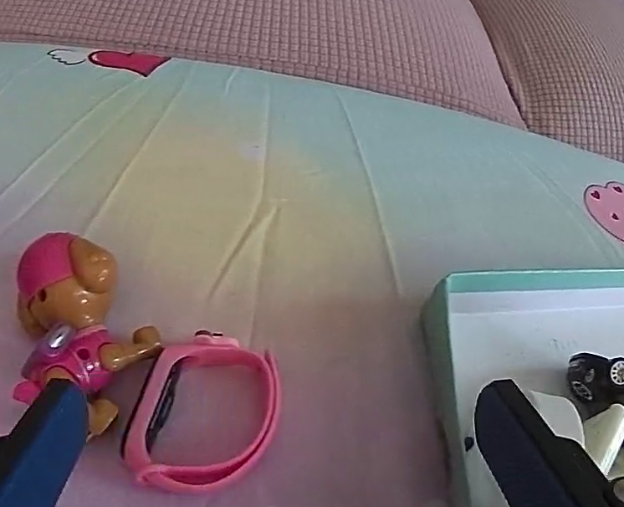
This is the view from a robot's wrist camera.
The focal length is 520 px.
Does the point at [459, 305] fall at a range of less than 0.38 m from the camera?
A) Yes B) No
A
Is it the point at [130, 319] or the point at [598, 89] that's closer to the camera?
A) the point at [130, 319] B) the point at [598, 89]
A
Is the point at [552, 181] in front of the point at [609, 100], as seen from the camera?
A) Yes B) No
A
Can you see whether the point at [364, 448] or the point at [342, 39] is farther from the camera?
A) the point at [342, 39] B) the point at [364, 448]
A
